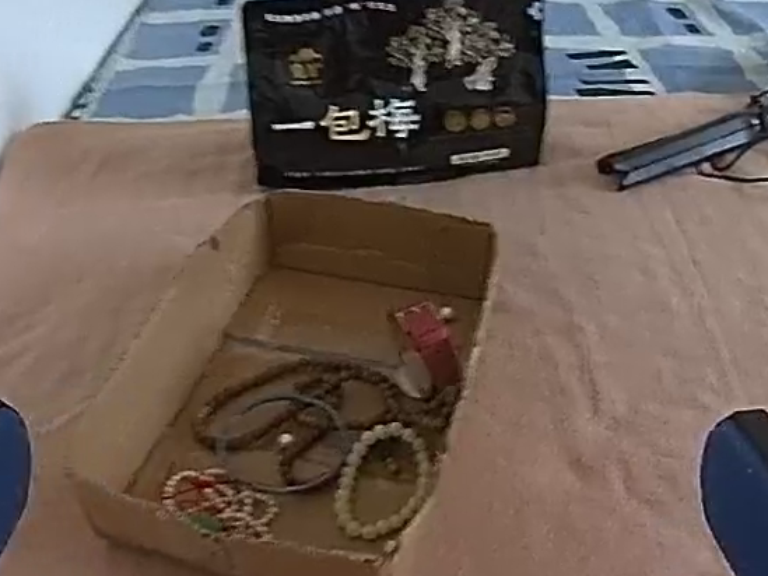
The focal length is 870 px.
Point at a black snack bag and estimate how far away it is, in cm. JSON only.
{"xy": [372, 88], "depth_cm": 65.7}
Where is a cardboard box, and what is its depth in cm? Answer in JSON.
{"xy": [311, 270], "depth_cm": 58.9}
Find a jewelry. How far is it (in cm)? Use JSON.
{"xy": [389, 428], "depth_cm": 44.3}
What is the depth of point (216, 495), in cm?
42.2
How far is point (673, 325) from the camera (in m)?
0.53
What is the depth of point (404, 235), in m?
0.56
